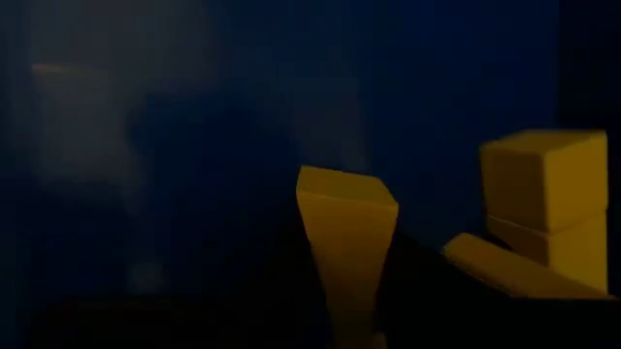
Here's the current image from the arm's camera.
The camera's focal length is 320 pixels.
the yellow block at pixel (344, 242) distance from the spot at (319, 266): 1.0 cm
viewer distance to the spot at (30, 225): 8.2 cm
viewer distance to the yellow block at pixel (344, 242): 8.3 cm
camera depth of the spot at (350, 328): 9.4 cm
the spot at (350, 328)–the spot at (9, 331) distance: 9.3 cm
